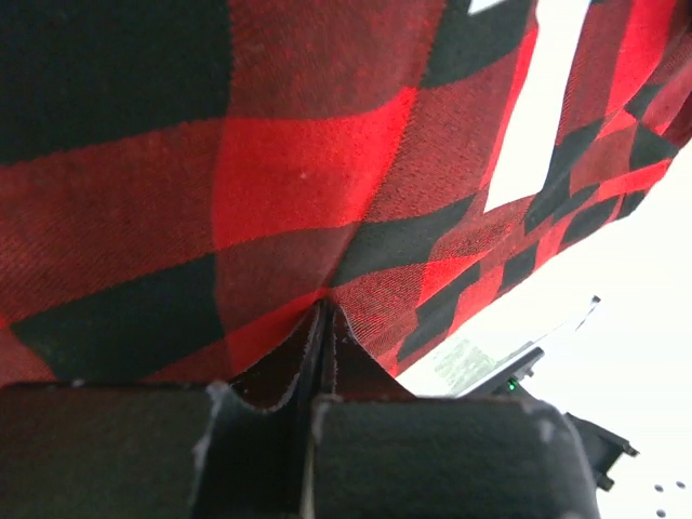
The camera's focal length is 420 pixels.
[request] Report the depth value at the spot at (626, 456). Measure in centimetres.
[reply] 40.1 centimetres
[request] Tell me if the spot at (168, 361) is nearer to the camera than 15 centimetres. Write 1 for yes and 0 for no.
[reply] 1
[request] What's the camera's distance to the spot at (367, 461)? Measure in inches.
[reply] 1.2 inches
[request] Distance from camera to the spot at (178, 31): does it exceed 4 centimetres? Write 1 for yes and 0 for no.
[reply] 1
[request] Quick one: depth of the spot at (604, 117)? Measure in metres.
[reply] 0.171 metres
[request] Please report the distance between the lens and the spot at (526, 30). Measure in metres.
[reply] 0.103 metres
